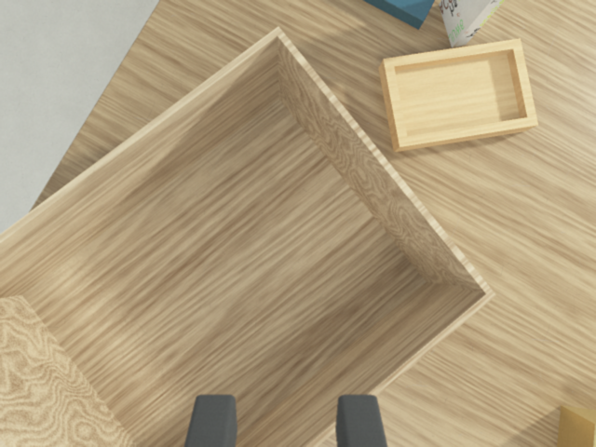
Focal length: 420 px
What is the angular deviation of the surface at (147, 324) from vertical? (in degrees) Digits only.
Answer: 90
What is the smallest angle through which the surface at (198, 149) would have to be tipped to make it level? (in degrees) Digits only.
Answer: 90
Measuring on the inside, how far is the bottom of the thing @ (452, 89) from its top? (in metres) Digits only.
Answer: 0.009
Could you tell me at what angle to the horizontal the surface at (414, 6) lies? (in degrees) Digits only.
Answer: 0
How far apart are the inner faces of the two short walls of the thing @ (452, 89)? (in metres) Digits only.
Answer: 0.092
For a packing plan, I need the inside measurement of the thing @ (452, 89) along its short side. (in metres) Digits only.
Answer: 0.054
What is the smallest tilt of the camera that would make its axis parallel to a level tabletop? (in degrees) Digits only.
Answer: 85
